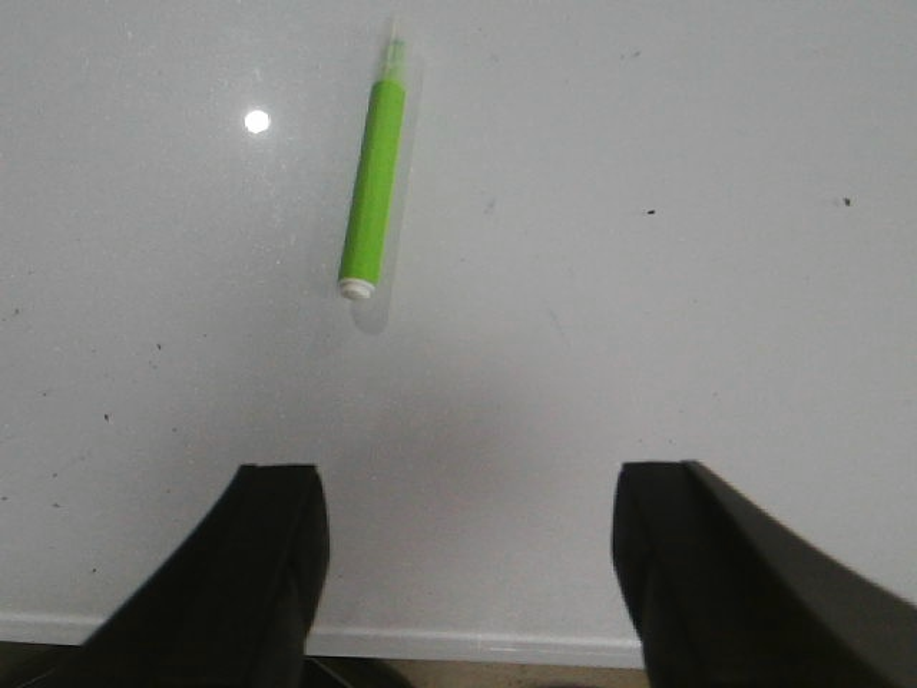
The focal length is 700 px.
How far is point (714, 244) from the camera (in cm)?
30.4
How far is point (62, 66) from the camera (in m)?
0.32
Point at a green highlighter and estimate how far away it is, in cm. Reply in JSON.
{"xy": [364, 244], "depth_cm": 28.7}
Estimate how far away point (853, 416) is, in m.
0.29
